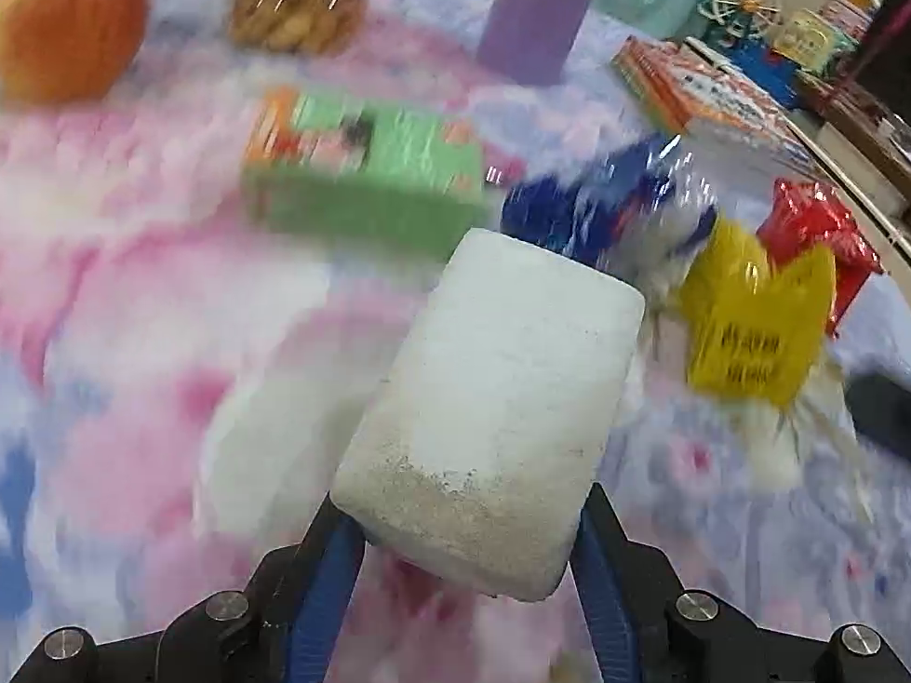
width (the white foam-like block) ... 0.04 metres
the white foam-like block depth value ... 0.10 metres
